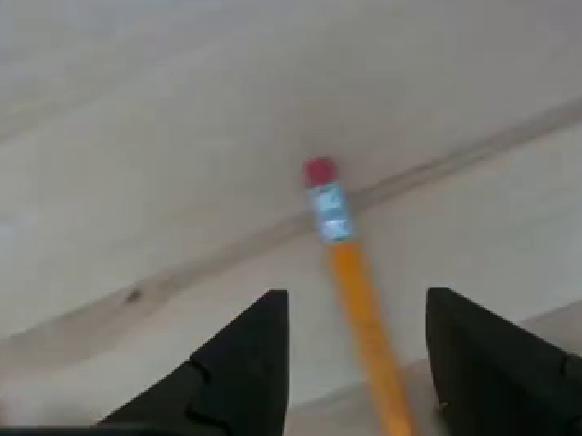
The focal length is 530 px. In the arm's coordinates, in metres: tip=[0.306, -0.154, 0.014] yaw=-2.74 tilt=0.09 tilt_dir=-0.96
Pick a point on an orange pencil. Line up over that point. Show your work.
Orange pencil: pixel (320, 169)
Going straight down, the gripper lands at: (346, 264)
Error right in the picture ~ -0.007 m
Error up in the picture ~ 0.025 m
Picture right, in the arm's axes = (cos(yaw), sin(yaw)) = (cos(-2.74), sin(-2.74)) = (-0.920, -0.391)
Picture up, in the arm's axes = (-sin(yaw), cos(yaw)) = (0.391, -0.920)
Move = error right * picture right + error up * picture up = -0.007 * (-0.920, -0.391) + 0.025 * (0.391, -0.920) = (0.016, -0.020) m
New position = tip + move = (0.306, -0.154) + (0.016, -0.020) = (0.322, -0.174) m
Length of the move = sqrt(0.016**2 + (-0.020)**2) = 0.026 m
Lined up before moving (within 0.02 m)? 0.026 >= 0.02, so no
